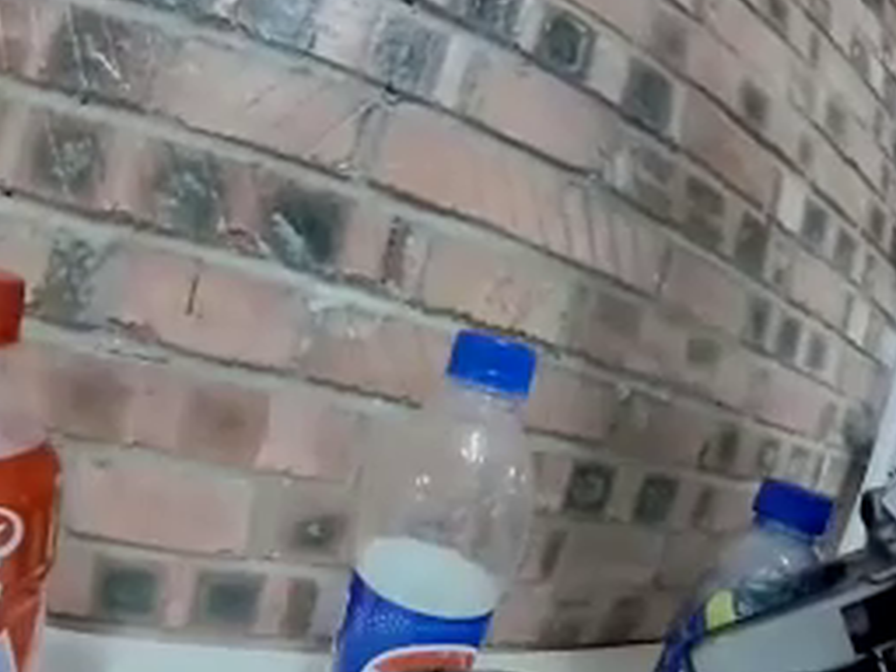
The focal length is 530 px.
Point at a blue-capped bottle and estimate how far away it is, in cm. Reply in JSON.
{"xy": [449, 495], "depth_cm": 17.8}
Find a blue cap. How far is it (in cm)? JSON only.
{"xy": [495, 365], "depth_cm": 17.9}
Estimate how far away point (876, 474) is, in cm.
51.8
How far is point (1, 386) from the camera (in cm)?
11.4
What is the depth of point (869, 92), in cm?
47.4
